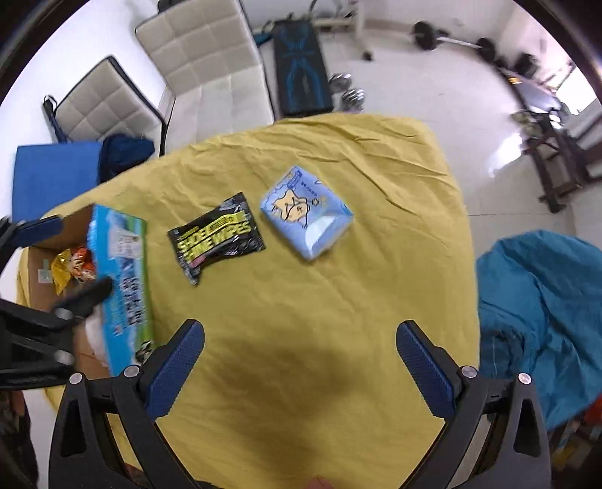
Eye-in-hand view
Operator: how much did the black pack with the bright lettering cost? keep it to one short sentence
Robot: can't tell its price from the photo.
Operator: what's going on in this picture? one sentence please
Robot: a robot's grippers hover over a cloth-covered table holding a couple of small packs and an open box, with chairs and workout gear in the room behind.
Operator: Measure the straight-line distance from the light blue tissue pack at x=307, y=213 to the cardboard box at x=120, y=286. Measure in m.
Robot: 0.269 m
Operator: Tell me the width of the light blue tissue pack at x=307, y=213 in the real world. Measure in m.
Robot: 0.098 m
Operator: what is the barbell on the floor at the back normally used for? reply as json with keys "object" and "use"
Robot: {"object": "barbell", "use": "lifting weights for strength training"}
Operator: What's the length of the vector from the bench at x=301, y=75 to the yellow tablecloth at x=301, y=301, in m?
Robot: 1.264 m
